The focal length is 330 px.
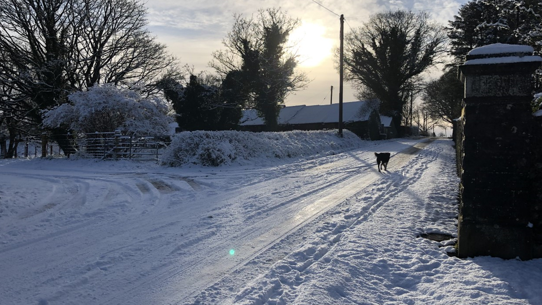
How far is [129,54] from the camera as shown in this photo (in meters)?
25.0

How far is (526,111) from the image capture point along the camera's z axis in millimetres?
4074

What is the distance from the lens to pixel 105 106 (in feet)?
63.0

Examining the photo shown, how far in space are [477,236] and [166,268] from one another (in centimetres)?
399

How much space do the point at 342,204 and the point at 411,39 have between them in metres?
43.4

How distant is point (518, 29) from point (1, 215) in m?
10.4

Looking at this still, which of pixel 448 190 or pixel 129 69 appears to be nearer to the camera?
pixel 448 190

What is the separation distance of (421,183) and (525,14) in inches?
193

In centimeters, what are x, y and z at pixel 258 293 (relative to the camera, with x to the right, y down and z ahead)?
(-13, 143, 337)

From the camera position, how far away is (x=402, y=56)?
4375 centimetres

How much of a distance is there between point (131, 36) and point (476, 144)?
26048 mm

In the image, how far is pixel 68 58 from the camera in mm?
23062

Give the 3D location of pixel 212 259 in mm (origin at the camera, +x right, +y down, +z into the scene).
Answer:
(-765, 1400, 4320)

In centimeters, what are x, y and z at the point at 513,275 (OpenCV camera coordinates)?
(273, 138, 372)

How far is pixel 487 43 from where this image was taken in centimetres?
2262

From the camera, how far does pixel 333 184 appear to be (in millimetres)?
9914

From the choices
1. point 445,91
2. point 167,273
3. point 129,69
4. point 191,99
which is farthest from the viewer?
point 445,91

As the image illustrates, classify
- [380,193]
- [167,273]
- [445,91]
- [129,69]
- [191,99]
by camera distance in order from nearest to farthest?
[167,273]
[380,193]
[129,69]
[191,99]
[445,91]

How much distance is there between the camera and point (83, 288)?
3543 mm

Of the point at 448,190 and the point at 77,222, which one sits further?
the point at 448,190

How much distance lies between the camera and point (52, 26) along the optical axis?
2241cm

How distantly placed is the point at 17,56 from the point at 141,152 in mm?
11789

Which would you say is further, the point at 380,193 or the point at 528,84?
the point at 380,193
